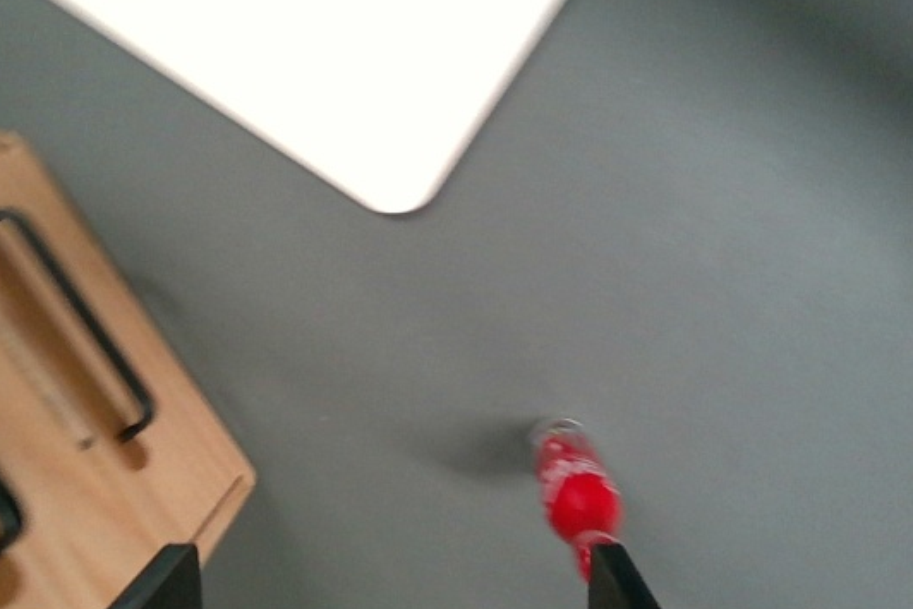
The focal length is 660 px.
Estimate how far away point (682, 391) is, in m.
0.560
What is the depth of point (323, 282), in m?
0.546
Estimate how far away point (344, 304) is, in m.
0.550
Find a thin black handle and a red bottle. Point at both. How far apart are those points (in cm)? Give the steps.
Thin black handle: pixel (2, 213), depth ≈ 41.4 cm
Red bottle: pixel (582, 500), depth ≈ 44.7 cm
Gap across the image ≈ 41.9 cm
Depth gap = 44.7 − 41.4 = 3.3 cm
Straight-line distance = √(gap across the image² + depth gap²) = √(41.9² + 3.3²) = 42.0 cm
